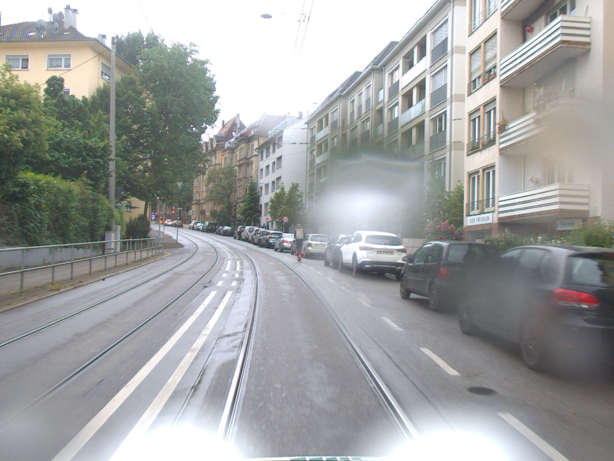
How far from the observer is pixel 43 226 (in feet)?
69.4

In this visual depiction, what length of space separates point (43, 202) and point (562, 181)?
17.6 meters

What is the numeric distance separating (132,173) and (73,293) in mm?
39134

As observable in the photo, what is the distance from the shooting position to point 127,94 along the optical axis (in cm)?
5318

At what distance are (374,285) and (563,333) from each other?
424 inches

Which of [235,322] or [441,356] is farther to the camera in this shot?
[235,322]

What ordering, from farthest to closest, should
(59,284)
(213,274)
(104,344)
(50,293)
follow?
(213,274), (59,284), (50,293), (104,344)

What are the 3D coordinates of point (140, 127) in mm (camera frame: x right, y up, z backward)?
(-14388, 8504, -53539)

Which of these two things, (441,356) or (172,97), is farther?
(172,97)

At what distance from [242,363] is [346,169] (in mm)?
56922

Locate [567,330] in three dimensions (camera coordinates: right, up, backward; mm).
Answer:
(2959, -1086, -7039)

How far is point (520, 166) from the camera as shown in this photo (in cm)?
2604

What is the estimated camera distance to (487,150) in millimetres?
27225

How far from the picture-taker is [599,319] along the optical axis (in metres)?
6.89

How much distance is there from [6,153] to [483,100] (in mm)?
19745

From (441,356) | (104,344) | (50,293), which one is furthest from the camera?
(50,293)

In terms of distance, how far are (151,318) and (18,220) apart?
11.0m

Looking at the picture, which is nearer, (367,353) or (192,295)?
(367,353)

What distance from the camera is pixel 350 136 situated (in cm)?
6300

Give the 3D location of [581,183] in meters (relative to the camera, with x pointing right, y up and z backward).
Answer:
(9.30, 1.53, -21.02)

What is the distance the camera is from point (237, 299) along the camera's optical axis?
13.3 metres

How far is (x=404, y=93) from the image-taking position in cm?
4746

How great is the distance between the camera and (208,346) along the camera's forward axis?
8.06 meters
